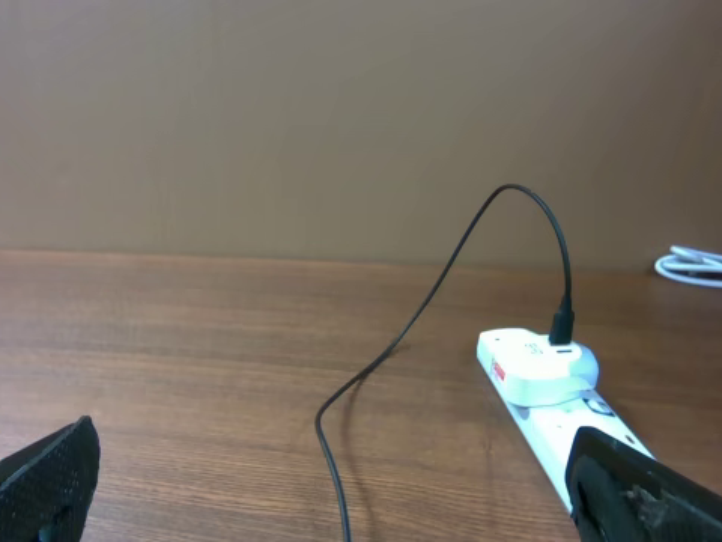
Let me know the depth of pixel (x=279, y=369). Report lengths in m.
About 0.426m
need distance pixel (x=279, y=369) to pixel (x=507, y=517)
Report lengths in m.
About 0.215m
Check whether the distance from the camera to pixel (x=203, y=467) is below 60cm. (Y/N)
Y
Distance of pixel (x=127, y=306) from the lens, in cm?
About 52.6cm
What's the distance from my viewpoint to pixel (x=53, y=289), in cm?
About 56.3cm
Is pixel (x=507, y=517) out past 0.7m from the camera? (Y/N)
N
